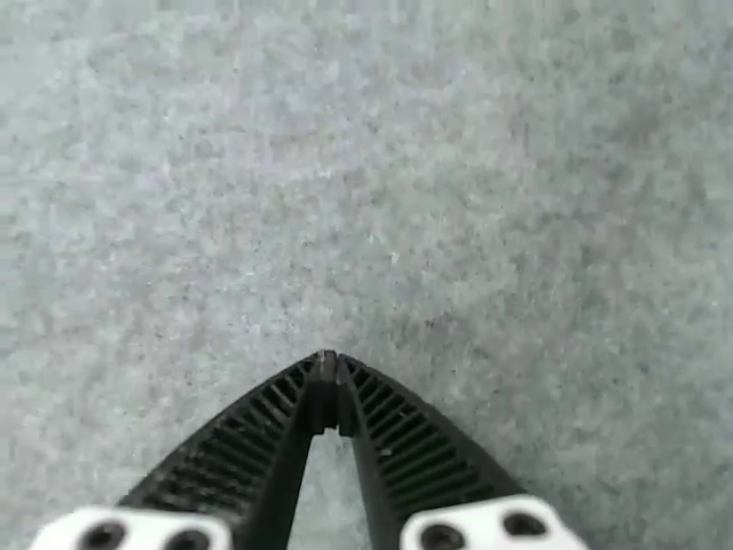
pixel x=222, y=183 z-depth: 148 mm
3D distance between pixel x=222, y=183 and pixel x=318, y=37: 51 mm
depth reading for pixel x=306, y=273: 143 mm
